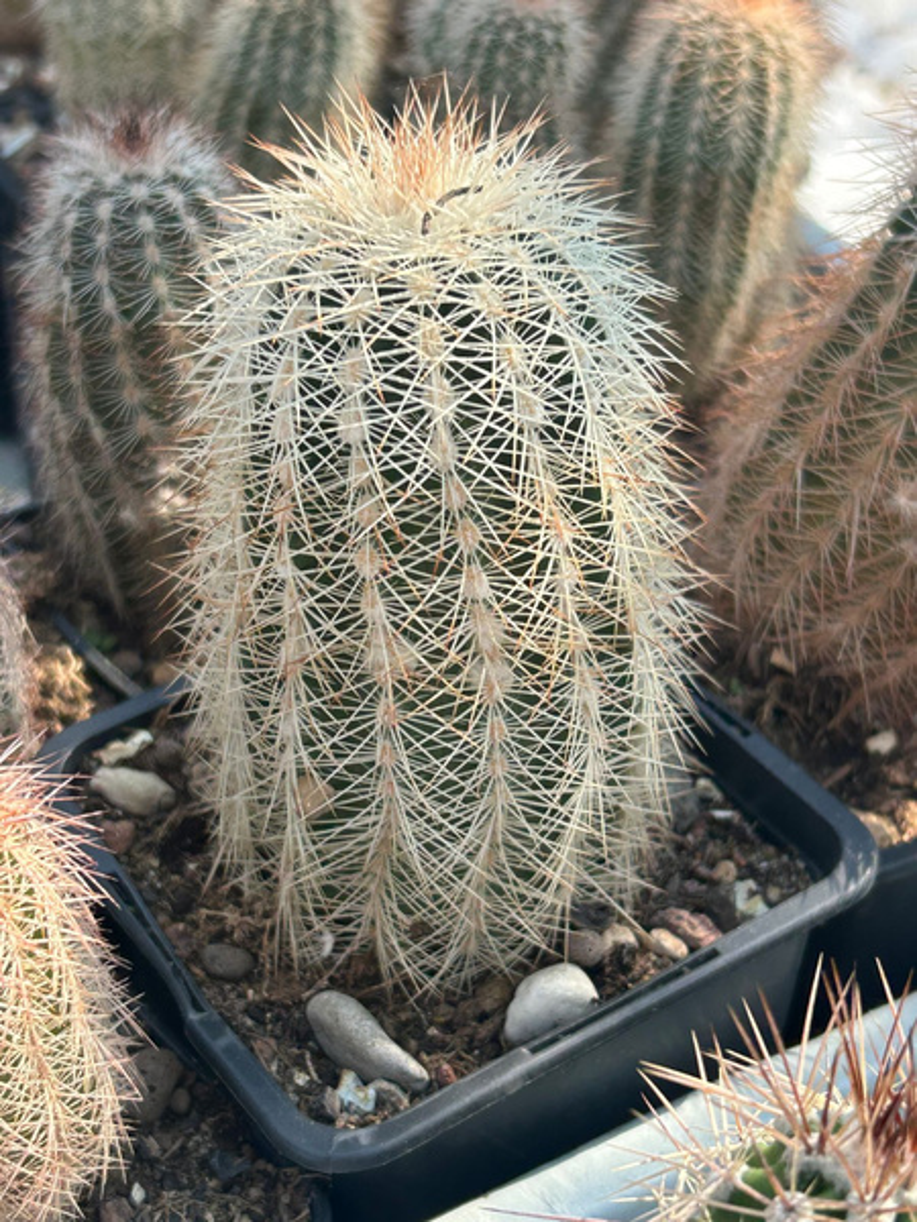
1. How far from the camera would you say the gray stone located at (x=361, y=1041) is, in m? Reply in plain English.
0.242 metres or so.
